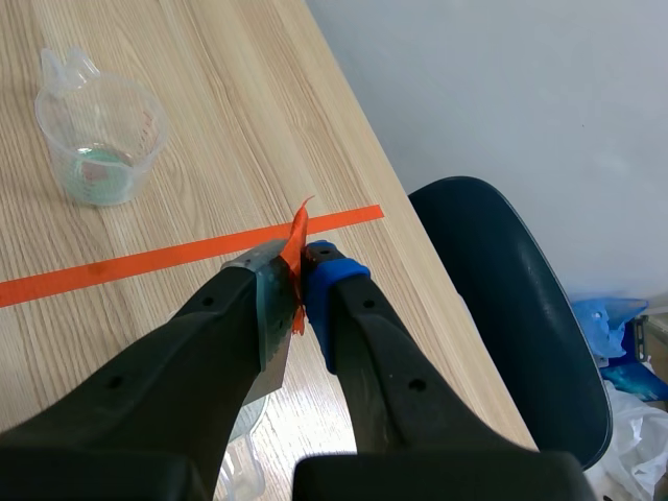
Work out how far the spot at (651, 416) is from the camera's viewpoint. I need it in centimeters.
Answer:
156.5cm
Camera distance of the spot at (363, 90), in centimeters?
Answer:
104.4cm
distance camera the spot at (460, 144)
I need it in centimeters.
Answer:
114.0cm
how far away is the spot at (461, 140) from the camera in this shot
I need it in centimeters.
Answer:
112.9cm
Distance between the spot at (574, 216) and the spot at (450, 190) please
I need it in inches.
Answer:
36.3in
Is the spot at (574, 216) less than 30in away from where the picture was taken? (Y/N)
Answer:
N
